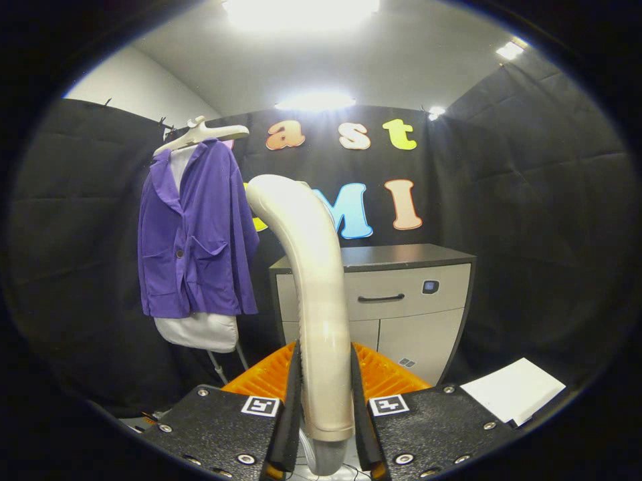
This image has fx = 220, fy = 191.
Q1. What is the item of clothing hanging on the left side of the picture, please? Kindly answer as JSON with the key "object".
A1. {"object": "purple jacket"}

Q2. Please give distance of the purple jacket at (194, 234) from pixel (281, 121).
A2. 41 inches.

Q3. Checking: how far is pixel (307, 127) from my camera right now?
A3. 44 inches.

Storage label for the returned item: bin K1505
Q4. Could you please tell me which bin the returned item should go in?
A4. The returned item should go in bin K1505.

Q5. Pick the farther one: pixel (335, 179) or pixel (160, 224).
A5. Pixel (335, 179).

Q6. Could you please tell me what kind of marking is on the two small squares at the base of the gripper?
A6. Black-and-white tag patterns

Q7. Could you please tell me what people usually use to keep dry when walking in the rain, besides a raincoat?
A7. An umbrella

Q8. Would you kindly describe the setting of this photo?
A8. An indoor room with black curtains

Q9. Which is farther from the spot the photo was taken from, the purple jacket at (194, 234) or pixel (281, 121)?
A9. Pixel (281, 121).

